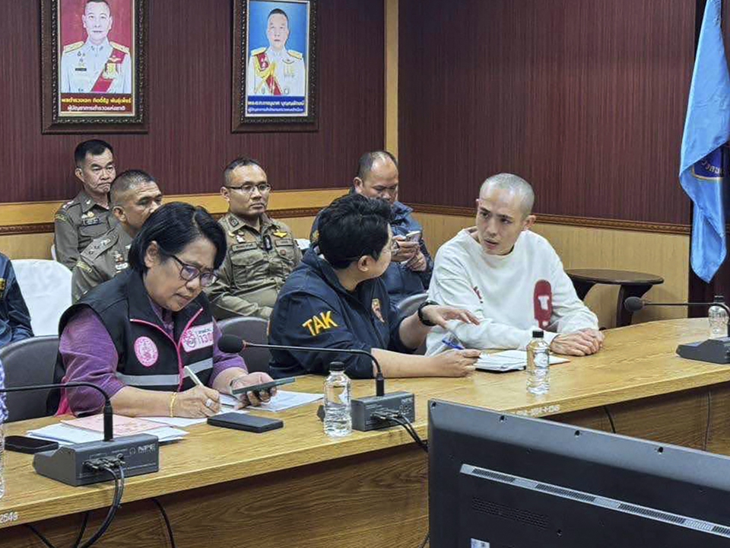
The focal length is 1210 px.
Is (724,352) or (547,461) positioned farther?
(724,352)

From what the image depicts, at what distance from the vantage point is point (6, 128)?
6524 millimetres

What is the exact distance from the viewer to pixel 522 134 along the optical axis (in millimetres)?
7630

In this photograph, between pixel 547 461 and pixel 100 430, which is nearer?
pixel 547 461

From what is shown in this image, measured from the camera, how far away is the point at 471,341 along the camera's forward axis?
399 centimetres

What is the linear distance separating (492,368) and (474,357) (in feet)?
0.43

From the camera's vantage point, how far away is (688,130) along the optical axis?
648 centimetres

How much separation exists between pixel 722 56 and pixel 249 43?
9.16 ft

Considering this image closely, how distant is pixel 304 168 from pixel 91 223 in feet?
6.19

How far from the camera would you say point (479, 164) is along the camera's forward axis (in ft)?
26.0

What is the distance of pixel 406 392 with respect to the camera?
3.05 m

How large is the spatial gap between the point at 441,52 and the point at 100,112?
245 cm

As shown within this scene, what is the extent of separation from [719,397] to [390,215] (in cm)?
114

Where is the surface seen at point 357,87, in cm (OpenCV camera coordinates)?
(-5, -125, 813)

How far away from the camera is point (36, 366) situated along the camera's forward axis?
3.41m

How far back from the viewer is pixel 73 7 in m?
6.64

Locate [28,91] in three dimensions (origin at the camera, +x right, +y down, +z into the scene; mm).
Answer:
(-1835, -993, 6574)

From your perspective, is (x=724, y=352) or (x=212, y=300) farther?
(x=212, y=300)

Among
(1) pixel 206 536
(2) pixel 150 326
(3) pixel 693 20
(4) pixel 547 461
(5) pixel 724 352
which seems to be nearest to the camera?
(4) pixel 547 461

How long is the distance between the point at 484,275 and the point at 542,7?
3709 millimetres

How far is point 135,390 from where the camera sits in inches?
116

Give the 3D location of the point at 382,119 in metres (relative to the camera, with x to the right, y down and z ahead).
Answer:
(0.12, -1.06, 8.33)

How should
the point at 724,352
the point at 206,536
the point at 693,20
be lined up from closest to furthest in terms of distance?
the point at 206,536 < the point at 724,352 < the point at 693,20
